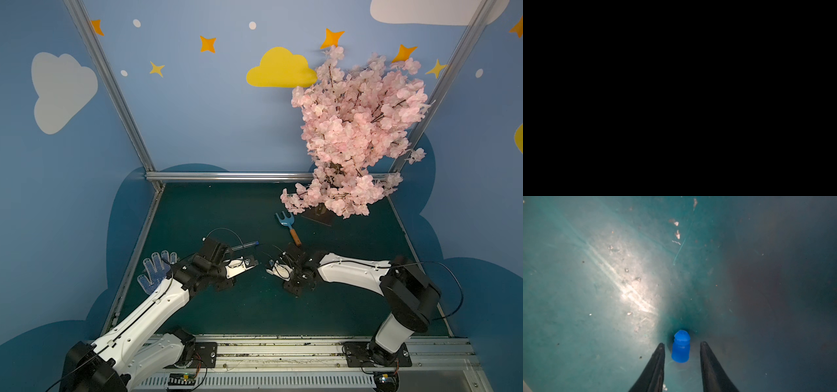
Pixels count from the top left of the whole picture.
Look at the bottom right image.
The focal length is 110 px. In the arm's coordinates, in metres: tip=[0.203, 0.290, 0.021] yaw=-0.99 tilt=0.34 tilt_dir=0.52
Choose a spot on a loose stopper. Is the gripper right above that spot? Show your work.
Loose stopper: at (680, 347)
Spot straight below the gripper: (680, 350)
Error right in the picture ≈ 0.000 m
Error up in the picture ≈ 0.004 m
Picture right, in the arm's axes = (cos(yaw), sin(yaw)) = (cos(-0.99), sin(-0.99)) = (0.549, -0.836)
Picture up, in the arm's axes = (-sin(yaw), cos(yaw)) = (0.836, 0.549)
Move = error right · picture right + error up · picture up = 0.000 · (0.549, -0.836) + 0.004 · (0.836, 0.549) = (0.003, 0.002) m
Goal = tip + move = (0.203, 0.290) + (0.003, 0.002) = (0.206, 0.292) m
Distance to move = √(0.003² + 0.002²) = 0.004 m
Lined up (within 0.02 m)? 0.004 < 0.02, so yes
